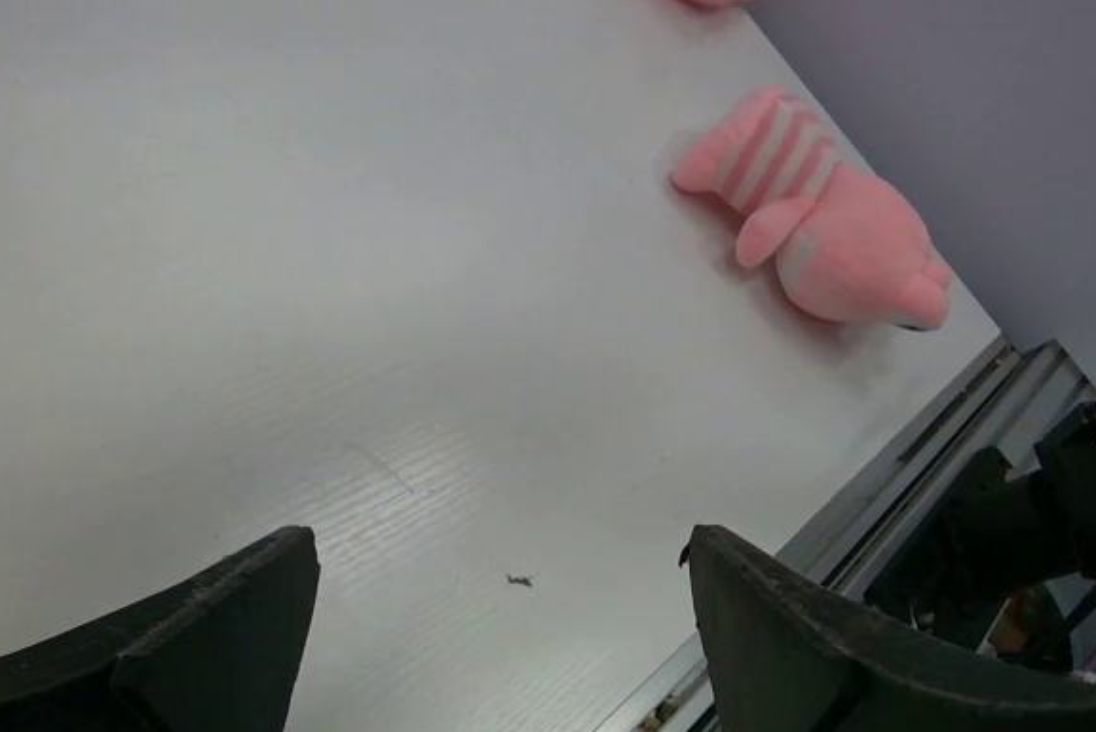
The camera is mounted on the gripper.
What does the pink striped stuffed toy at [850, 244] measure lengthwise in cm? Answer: 18.5 centimetres.
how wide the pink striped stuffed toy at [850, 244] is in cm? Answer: 8.6 centimetres.
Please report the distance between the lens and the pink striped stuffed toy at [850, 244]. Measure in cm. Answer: 45.2 centimetres.
